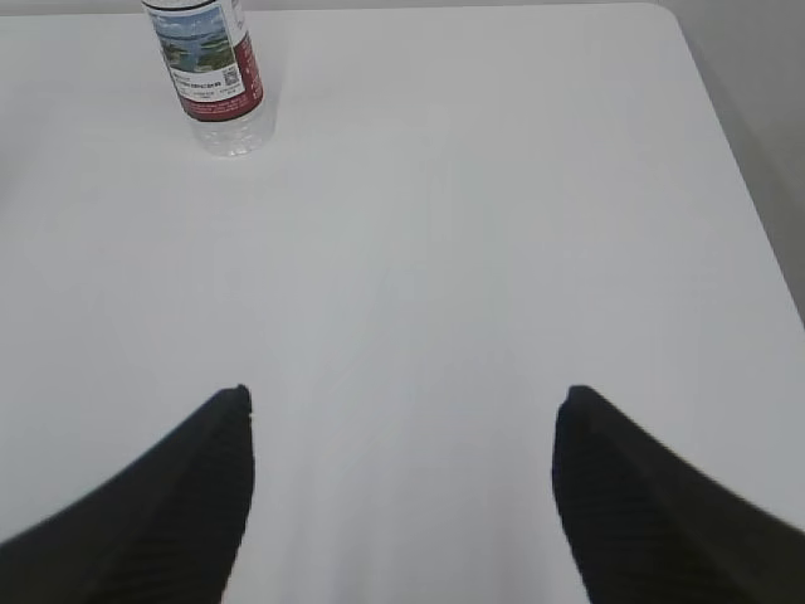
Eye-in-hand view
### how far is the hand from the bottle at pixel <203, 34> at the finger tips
About 14.3 in straight-line.

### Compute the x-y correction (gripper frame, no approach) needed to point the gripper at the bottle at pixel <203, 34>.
Move 4.8 in to the left and 2.0 in up.

